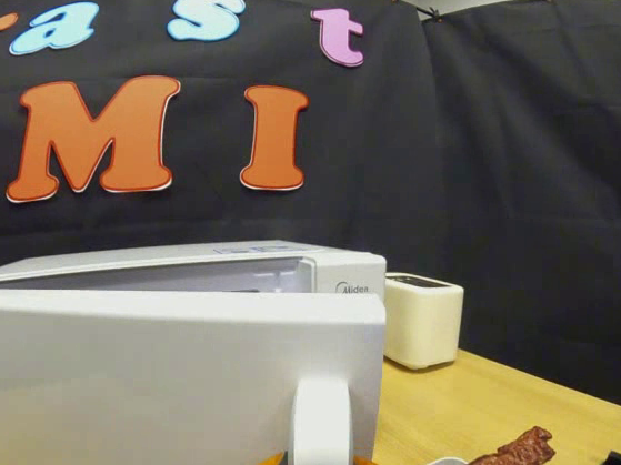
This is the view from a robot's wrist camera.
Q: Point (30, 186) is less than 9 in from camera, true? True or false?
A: false
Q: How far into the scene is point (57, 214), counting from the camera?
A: 605 mm, roughly.
